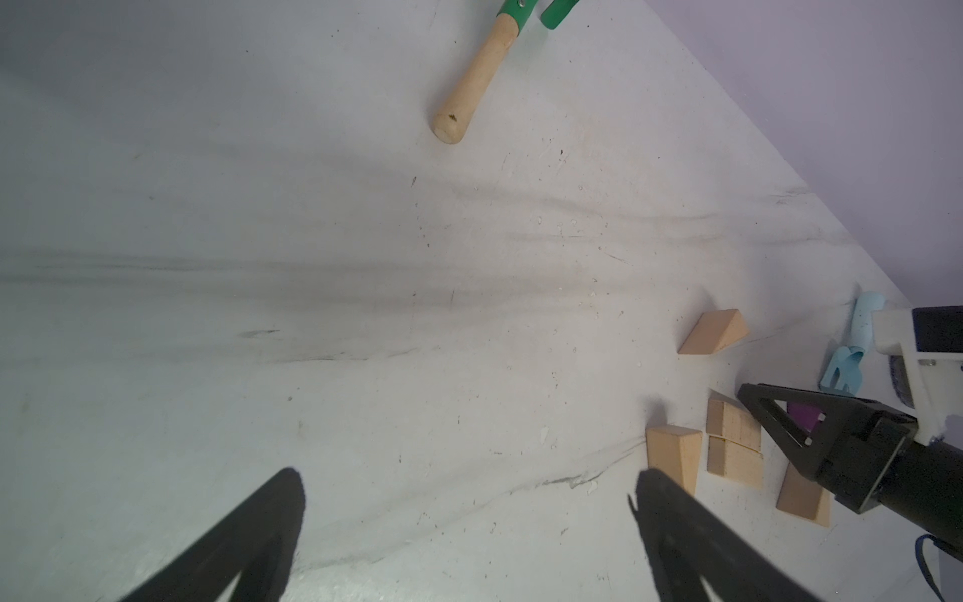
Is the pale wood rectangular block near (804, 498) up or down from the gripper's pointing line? Down
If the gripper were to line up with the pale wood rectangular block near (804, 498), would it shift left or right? Right
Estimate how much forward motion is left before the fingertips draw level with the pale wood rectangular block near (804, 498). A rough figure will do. 15cm
